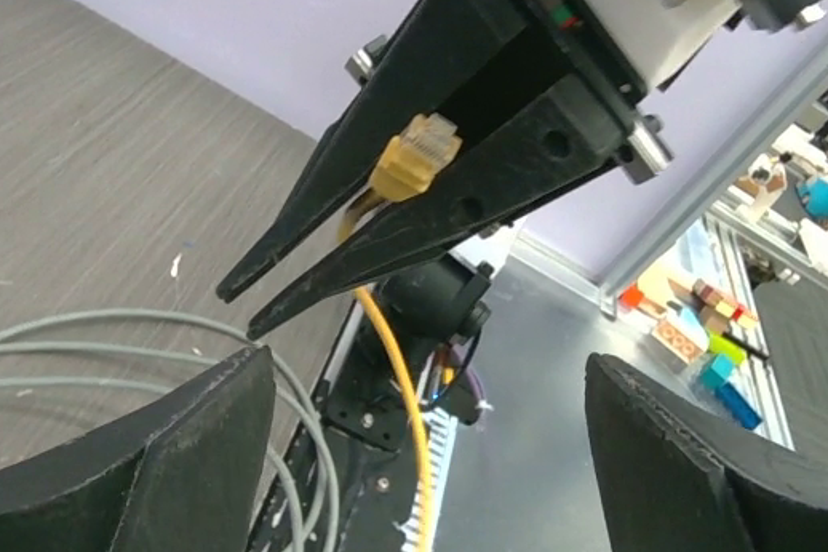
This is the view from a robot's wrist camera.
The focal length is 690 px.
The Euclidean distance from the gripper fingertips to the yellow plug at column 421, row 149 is 5.6 cm.
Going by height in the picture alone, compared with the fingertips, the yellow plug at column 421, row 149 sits higher.
